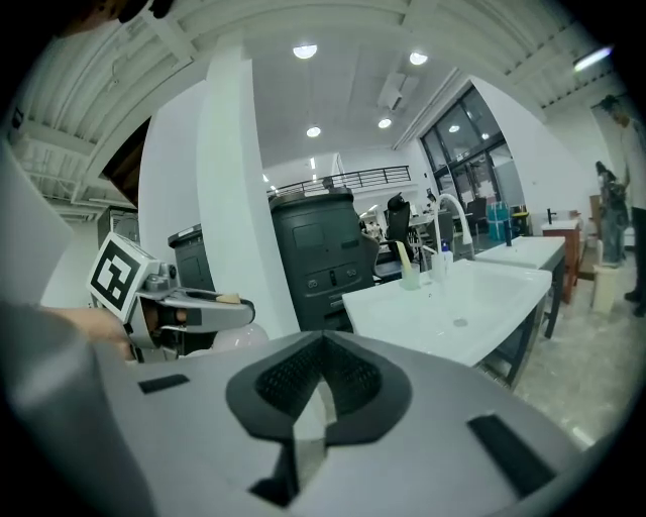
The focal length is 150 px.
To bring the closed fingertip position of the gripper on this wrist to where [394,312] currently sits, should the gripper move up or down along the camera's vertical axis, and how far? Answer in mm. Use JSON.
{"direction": "down", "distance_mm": 122}

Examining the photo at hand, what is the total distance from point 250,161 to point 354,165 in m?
5.899

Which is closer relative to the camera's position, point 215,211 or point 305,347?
point 305,347

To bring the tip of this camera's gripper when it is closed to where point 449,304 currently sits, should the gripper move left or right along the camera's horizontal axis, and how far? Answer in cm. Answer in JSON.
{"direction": "right", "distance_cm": 39.6}

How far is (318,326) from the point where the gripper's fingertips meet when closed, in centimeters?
75.9

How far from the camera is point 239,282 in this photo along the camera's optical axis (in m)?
0.469

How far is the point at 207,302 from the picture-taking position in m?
0.138

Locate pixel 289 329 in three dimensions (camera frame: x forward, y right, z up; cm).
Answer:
(56.6, -13.7, -29.6)

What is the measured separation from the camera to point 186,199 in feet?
3.944

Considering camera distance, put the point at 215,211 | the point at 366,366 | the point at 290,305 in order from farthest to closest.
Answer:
the point at 290,305
the point at 215,211
the point at 366,366

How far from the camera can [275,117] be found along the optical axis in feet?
11.122

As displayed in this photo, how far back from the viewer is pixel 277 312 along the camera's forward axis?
0.496 metres

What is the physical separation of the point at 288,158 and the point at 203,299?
6.131 m

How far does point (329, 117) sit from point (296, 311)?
5.476 meters

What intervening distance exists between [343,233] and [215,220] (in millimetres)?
602

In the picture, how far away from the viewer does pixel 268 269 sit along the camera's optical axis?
520 millimetres

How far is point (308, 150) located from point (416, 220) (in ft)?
16.604

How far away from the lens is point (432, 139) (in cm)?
386.0

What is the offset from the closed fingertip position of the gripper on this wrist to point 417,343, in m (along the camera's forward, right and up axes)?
(0.165, 0.210, -0.137)

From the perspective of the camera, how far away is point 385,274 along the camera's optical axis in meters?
1.047

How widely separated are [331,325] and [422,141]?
6935mm

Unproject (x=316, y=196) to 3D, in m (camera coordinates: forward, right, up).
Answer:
(0.722, -0.034, 0.294)

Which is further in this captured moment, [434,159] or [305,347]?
[434,159]

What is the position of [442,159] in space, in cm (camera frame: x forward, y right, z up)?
(382.0, 401.3, 326.5)

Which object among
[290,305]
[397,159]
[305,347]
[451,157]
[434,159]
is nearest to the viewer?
[305,347]

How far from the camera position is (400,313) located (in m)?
0.415
